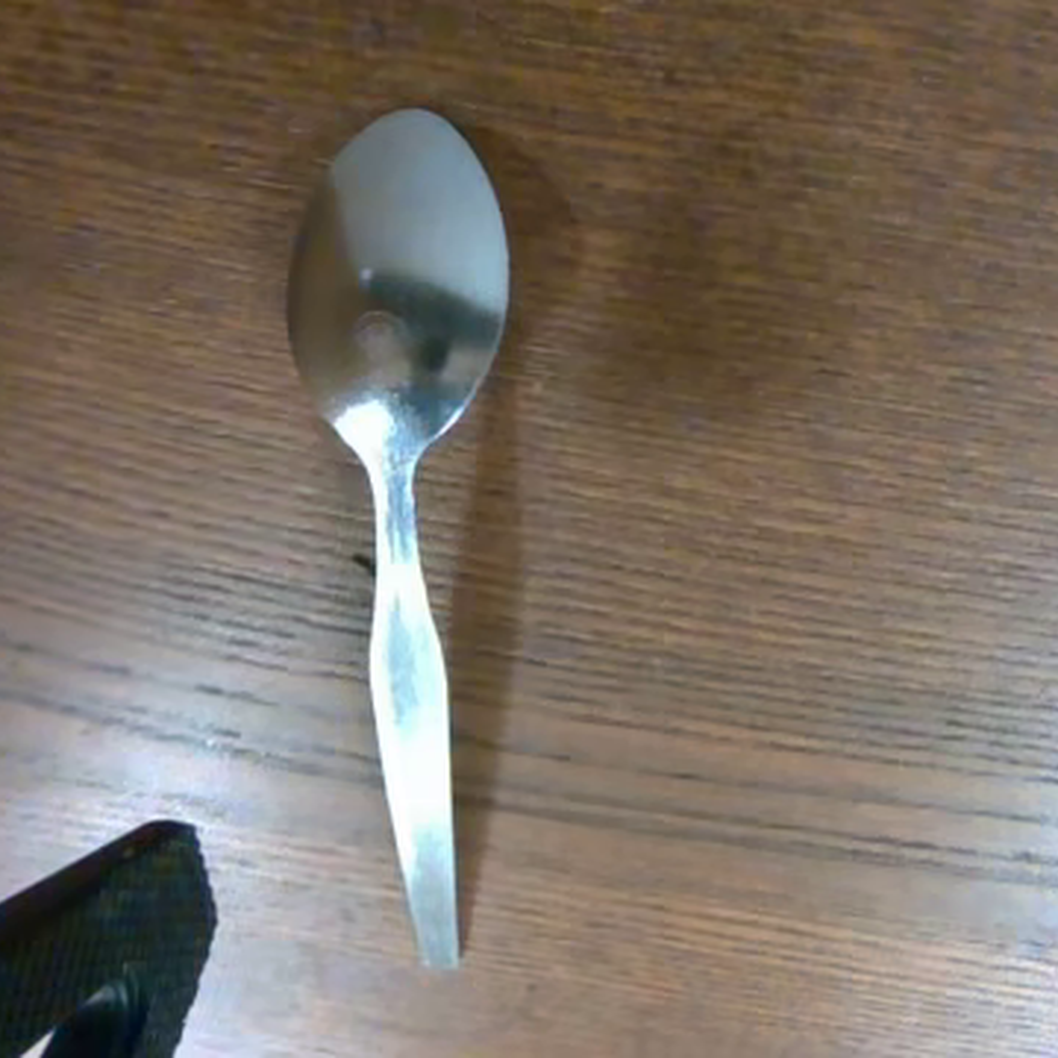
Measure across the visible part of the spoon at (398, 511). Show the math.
Real span ≈ 11.2 cm
Edges: (398, 113), (398, 856)
Span in the image = 856 − 113 = 743 px
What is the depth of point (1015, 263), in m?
0.121
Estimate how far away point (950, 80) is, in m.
0.114
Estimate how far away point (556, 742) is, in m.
0.149
